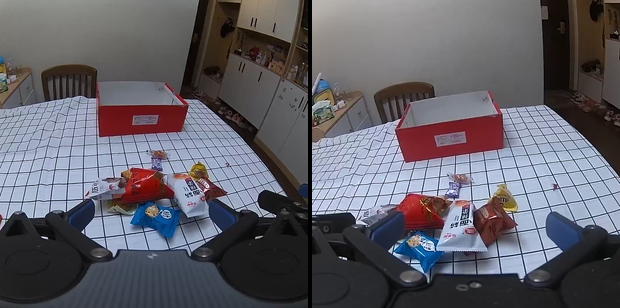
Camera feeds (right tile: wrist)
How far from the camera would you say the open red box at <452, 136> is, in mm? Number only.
553
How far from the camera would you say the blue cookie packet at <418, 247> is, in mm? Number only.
319
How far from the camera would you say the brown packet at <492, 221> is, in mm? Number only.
329
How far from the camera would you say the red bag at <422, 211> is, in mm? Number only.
352
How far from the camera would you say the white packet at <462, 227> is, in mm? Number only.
310
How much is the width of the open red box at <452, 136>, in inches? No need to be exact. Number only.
11
